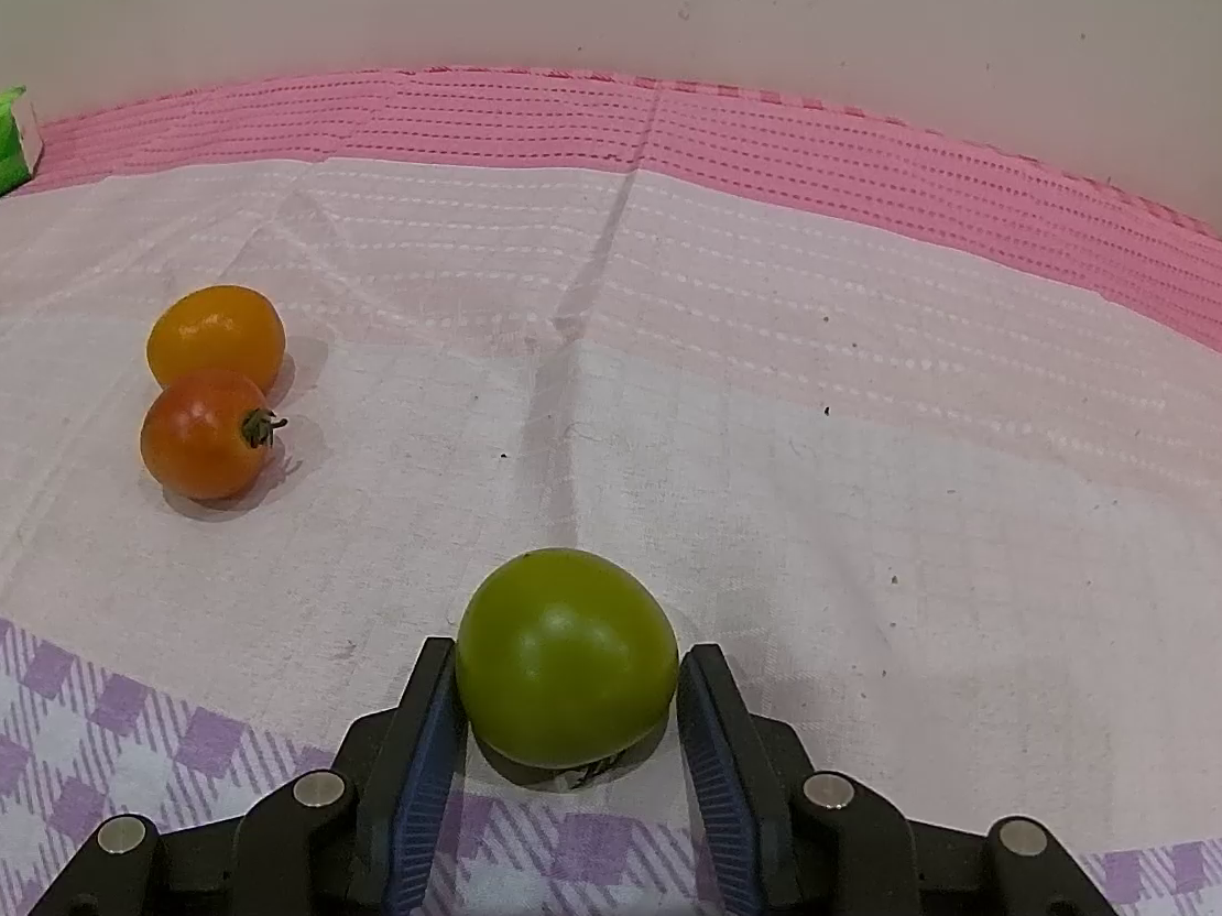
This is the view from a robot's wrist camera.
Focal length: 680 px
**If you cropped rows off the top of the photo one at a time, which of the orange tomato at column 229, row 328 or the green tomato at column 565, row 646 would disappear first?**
the orange tomato

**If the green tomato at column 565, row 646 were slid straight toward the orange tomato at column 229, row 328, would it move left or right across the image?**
left

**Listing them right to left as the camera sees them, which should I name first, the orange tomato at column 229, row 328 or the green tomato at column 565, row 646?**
the green tomato

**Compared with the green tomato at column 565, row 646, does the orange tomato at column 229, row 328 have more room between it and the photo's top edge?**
no

